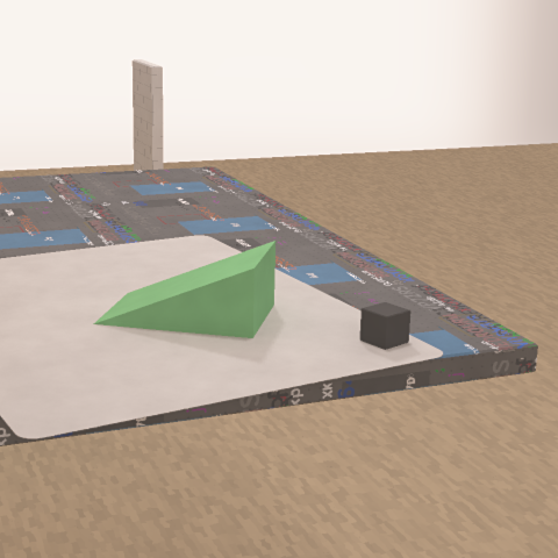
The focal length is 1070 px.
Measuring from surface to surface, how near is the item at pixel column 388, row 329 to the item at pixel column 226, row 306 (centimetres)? approximately 10.0 centimetres
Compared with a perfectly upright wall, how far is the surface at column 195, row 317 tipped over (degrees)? approximately 0 deg
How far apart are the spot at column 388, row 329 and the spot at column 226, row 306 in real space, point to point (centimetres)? approximately 15.5 centimetres
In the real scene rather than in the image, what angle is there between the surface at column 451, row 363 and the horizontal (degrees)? approximately 89 deg
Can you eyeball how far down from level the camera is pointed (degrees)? approximately 17 deg
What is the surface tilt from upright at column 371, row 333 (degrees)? approximately 0 deg
